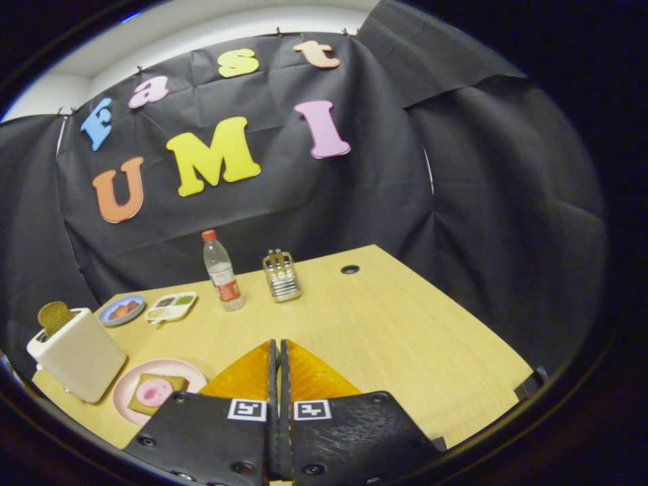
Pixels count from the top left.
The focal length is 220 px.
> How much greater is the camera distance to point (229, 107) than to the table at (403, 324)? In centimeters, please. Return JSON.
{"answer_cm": 32.7}
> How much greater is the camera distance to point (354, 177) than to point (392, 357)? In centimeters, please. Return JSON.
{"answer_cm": 58.0}
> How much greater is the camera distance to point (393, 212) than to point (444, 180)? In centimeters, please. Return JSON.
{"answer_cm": 15.3}
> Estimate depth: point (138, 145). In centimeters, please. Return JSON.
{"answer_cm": 60.6}
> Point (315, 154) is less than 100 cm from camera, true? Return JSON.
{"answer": true}
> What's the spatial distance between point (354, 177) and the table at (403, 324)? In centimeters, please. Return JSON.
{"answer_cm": 69.5}
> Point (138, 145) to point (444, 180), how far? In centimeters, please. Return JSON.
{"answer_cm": 134.0}
